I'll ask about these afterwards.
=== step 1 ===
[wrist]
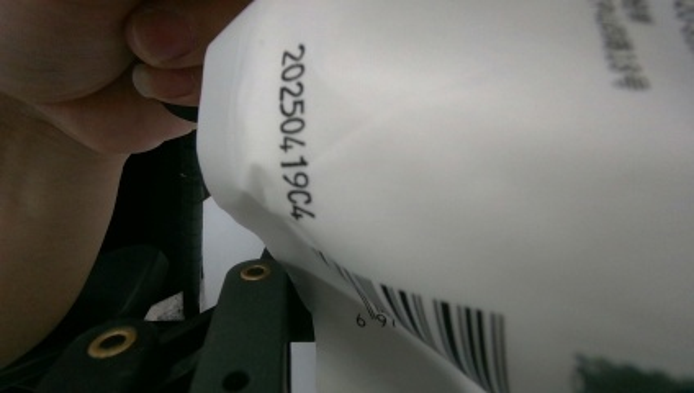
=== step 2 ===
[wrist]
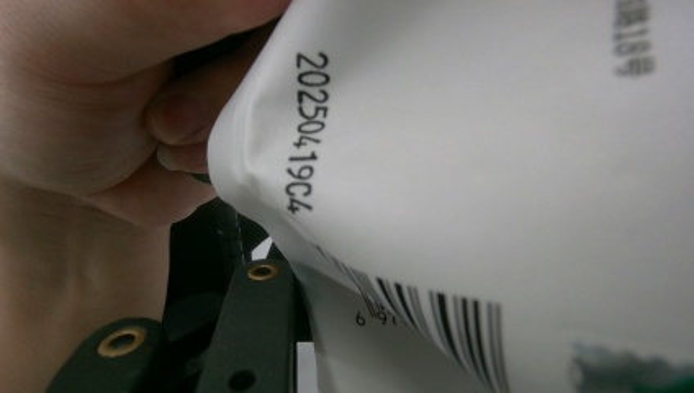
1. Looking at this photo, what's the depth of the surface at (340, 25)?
I'd say 6.5 cm.
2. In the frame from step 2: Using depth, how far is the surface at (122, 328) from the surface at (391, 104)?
~7.0 cm
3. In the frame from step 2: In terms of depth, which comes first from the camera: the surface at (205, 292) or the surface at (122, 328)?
The nearer one is the surface at (122, 328).
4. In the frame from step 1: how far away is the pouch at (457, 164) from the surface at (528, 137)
I'd say 1.0 cm.
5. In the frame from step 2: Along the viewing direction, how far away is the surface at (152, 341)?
Its depth is about 7.0 cm.
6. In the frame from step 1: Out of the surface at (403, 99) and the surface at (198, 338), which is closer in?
I'd say the surface at (403, 99).
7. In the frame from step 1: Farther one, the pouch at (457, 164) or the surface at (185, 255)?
The farther one is the surface at (185, 255).
